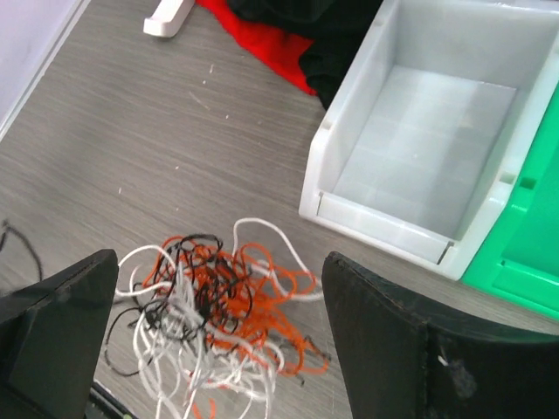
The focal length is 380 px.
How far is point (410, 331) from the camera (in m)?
0.08
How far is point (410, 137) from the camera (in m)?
0.32
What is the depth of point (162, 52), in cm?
44.9
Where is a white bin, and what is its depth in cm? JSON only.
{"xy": [423, 140], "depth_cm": 31.4}
